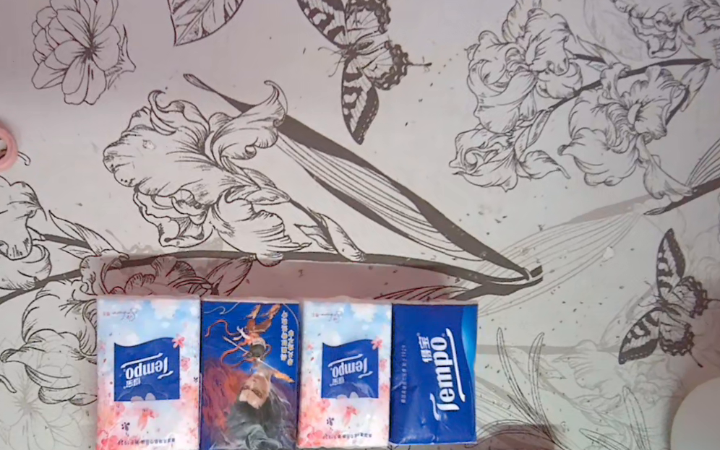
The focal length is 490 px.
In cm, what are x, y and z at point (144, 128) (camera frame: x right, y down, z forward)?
(-11.8, -5.1, 25.5)

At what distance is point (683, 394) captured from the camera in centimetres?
39.1

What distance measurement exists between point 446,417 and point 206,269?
15.2 cm

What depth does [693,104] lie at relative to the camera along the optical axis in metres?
0.41

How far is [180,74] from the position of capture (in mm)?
267

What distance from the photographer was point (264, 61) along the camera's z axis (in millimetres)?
289

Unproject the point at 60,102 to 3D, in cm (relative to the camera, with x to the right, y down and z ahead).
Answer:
(-15.9, -6.4, 23.7)

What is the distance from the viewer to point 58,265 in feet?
0.74

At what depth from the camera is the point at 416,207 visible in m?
0.32

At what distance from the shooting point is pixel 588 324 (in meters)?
0.36

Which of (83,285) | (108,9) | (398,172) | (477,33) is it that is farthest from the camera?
(477,33)

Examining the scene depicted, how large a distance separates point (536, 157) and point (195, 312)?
0.784ft

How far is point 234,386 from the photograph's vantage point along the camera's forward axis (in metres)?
0.23

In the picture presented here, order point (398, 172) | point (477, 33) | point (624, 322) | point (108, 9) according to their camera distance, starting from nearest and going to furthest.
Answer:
point (108, 9) < point (398, 172) < point (477, 33) < point (624, 322)

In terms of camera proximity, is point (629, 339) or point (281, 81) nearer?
point (281, 81)

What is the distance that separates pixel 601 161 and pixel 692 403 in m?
0.15

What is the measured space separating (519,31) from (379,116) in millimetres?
109

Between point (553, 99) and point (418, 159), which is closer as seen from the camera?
point (418, 159)

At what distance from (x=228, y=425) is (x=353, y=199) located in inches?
5.63

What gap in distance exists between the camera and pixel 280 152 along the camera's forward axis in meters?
0.29

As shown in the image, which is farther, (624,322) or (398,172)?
(624,322)

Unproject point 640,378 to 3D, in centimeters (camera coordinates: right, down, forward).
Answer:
(17.5, 9.8, 37.8)

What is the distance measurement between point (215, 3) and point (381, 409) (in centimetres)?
23.1
